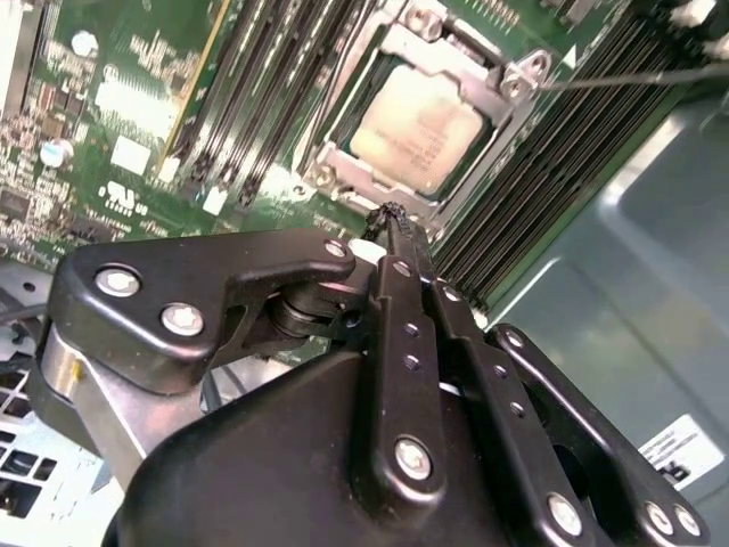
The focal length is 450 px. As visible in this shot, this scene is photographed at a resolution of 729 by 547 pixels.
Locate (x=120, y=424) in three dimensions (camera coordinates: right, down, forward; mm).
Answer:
(-36, 23, 66)

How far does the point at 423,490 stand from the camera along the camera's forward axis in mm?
60

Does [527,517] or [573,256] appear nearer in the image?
[527,517]

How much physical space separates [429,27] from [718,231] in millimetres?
127

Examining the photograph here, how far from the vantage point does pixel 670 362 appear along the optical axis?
0.150 metres

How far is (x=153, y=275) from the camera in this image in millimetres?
77

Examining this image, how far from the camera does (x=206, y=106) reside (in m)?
0.173

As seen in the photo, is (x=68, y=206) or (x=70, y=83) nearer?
(x=70, y=83)

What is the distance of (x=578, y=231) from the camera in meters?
0.212

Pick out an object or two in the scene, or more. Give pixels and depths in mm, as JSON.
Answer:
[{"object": "cpu", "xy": [416, 128], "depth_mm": 180}]

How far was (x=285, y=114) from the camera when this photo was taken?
17.9 centimetres

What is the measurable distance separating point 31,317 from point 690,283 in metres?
0.276

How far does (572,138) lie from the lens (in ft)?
0.634

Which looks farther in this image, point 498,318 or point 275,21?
point 498,318

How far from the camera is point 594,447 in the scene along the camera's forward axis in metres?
0.099

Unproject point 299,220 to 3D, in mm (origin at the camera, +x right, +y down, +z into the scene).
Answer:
(-29, -23, 207)

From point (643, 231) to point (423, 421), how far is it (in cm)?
15.9
